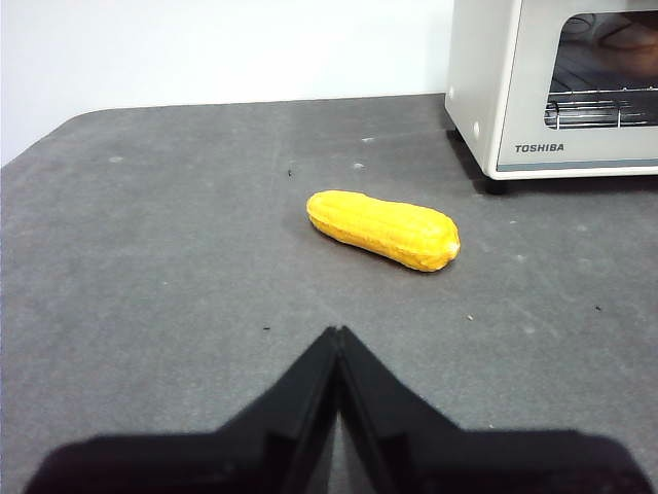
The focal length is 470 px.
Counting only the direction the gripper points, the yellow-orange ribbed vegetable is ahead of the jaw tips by 204 mm.
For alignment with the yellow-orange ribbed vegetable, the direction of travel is right.
